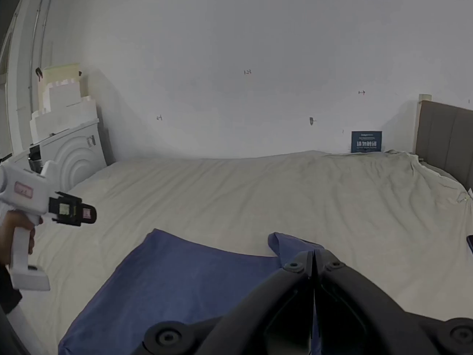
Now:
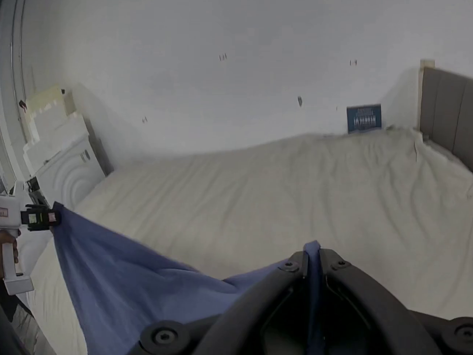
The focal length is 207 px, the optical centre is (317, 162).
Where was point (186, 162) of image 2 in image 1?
[196, 163]
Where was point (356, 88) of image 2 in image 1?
[361, 114]
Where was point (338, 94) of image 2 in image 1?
[345, 118]
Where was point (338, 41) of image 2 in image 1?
[350, 71]
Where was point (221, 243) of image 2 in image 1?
[238, 227]
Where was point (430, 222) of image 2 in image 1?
[426, 218]
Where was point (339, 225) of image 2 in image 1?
[349, 217]
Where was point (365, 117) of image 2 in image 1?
[368, 141]
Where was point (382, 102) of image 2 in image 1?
[383, 129]
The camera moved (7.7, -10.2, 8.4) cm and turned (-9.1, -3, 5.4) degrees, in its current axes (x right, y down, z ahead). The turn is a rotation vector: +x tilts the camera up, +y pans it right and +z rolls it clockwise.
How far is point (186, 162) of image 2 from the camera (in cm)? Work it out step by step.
Match in image 1: (196, 163)
Lens distortion: too large to triangulate
Estimated depth ≈ 96.3 cm
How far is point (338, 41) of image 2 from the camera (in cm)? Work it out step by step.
Match in image 1: (350, 71)
Lens distortion: too large to triangulate
Estimated depth ≈ 84.0 cm
